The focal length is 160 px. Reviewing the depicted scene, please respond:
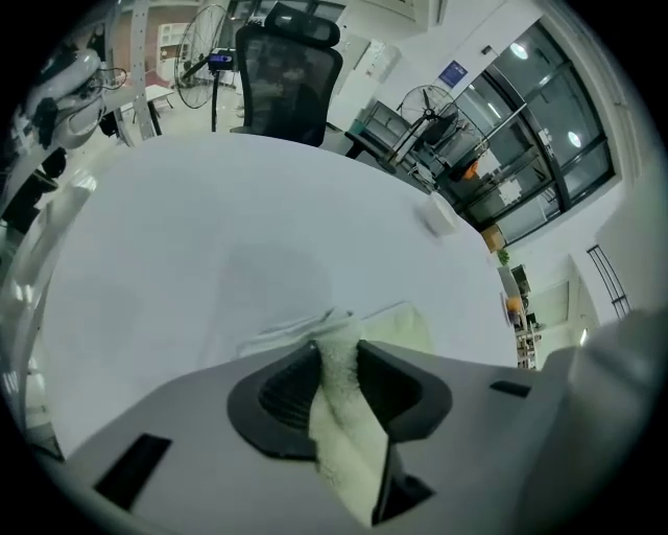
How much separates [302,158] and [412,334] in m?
0.29

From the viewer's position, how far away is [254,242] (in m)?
0.13

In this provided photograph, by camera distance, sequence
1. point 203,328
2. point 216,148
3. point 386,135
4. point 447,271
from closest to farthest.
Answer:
1. point 203,328
2. point 216,148
3. point 447,271
4. point 386,135

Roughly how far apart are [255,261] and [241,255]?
0.01 meters

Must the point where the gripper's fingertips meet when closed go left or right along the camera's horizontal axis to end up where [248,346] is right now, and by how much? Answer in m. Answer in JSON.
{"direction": "left", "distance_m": 0.070}

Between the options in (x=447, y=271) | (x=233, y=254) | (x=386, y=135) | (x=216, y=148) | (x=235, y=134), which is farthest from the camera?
(x=386, y=135)

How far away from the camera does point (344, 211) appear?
0.20m

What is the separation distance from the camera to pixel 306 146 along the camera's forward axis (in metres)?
0.23

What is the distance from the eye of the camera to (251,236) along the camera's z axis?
0.14 metres

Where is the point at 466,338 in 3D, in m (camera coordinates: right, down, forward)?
(0.239, 0.128, 0.222)

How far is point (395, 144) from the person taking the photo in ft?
7.33

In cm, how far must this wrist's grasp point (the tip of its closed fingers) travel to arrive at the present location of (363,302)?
5.7

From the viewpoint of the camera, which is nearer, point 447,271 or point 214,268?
point 214,268

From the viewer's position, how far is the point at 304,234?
161 millimetres

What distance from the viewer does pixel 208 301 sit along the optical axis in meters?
0.10

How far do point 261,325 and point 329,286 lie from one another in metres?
0.07

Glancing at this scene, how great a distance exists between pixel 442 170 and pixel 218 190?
3.73 meters

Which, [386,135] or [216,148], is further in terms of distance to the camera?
[386,135]

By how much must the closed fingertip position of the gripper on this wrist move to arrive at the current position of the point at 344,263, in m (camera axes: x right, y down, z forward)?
(0.004, -0.057, 0.059)

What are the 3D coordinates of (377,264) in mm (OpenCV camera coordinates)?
(53, -3, 189)

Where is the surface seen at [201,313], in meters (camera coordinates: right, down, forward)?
(-0.097, 0.035, 0.094)

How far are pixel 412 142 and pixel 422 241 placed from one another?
3018 mm

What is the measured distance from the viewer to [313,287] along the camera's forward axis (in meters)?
0.14

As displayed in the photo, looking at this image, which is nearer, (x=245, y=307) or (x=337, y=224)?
(x=245, y=307)

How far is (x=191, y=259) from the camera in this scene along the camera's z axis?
10.3cm

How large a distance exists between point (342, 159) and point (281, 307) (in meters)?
0.28

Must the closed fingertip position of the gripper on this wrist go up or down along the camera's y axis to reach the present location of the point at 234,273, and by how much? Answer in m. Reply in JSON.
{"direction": "up", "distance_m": 0.049}
